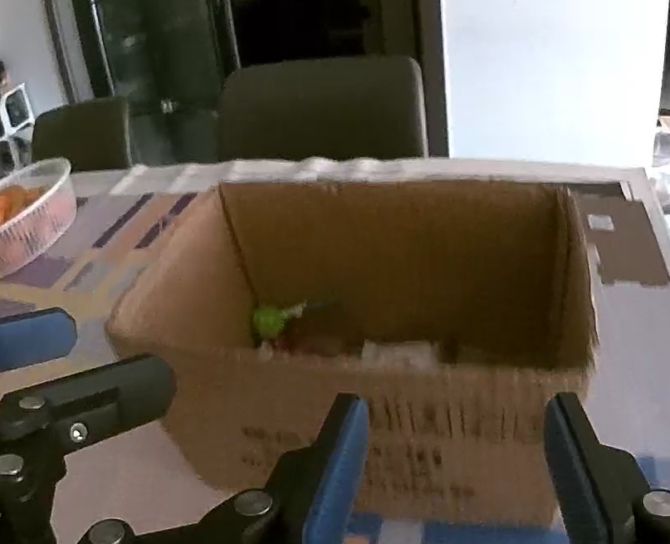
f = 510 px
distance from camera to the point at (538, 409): 17.9 centimeters
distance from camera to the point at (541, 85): 123.1 centimeters
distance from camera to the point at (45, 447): 9.8 centimeters
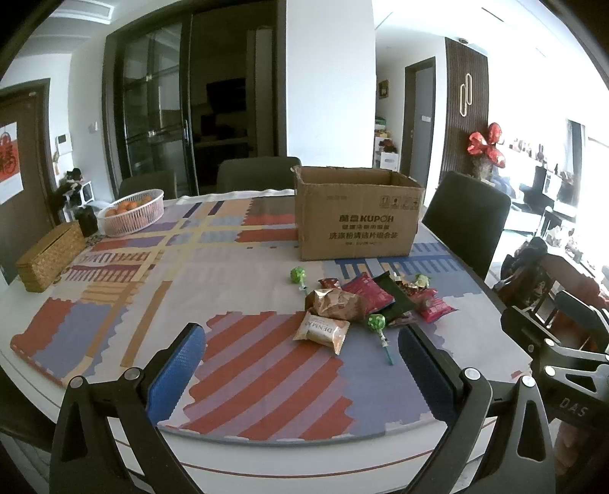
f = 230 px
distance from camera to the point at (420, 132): 285.9 centimeters
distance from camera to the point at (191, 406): 20.0 centimeters
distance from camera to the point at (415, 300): 33.6 centimeters
